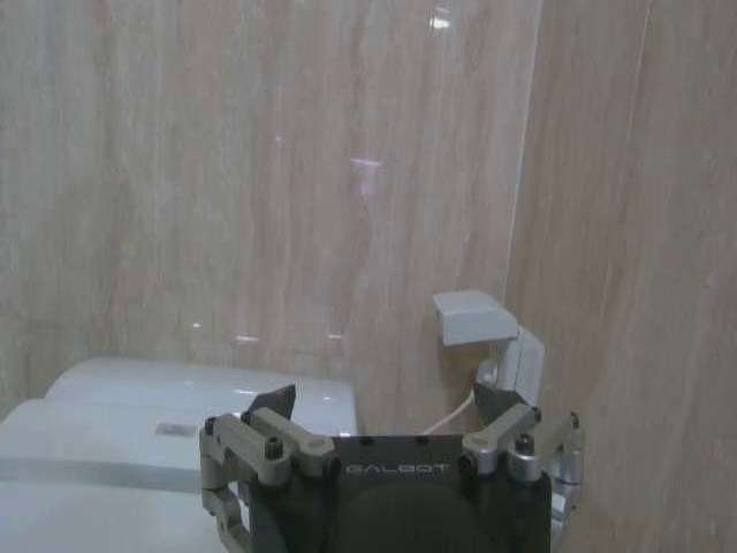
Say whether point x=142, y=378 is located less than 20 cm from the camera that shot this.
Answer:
no
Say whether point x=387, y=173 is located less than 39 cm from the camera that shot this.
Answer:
no
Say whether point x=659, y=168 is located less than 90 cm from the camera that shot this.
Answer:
yes
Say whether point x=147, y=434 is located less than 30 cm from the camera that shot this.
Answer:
no
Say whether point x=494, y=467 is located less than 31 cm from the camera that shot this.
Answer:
yes
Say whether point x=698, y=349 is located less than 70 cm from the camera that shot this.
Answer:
yes
